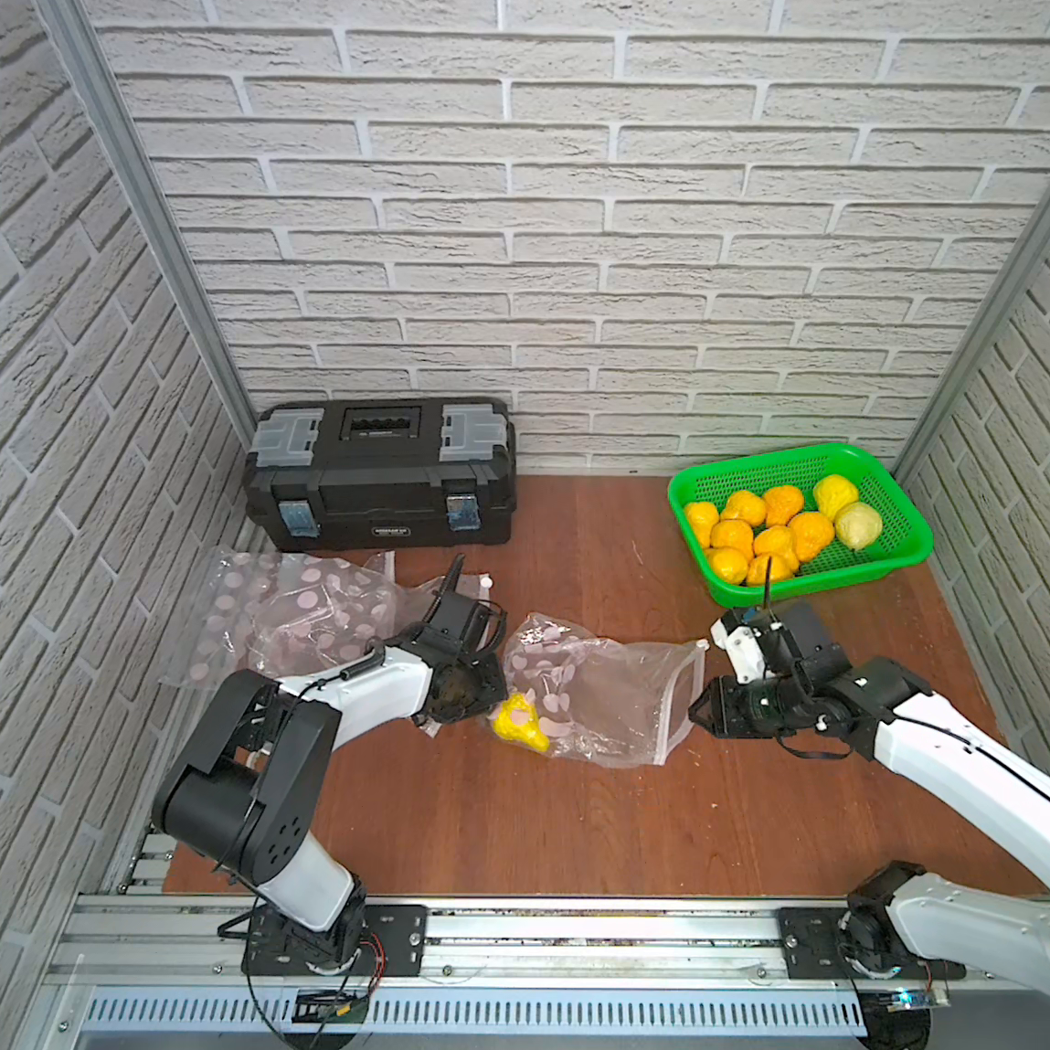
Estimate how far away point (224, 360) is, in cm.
105.4
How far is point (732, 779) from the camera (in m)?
0.882
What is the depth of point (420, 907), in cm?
77.7
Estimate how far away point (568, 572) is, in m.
1.091
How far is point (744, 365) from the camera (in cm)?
109.5
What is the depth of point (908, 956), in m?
0.640
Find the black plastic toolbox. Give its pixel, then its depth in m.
(387, 471), 0.992 m
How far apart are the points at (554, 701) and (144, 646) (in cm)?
56.0
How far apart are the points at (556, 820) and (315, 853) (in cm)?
35.5
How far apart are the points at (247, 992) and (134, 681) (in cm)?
41.2
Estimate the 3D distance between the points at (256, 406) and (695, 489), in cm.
77.4
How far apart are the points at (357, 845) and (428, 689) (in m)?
0.303
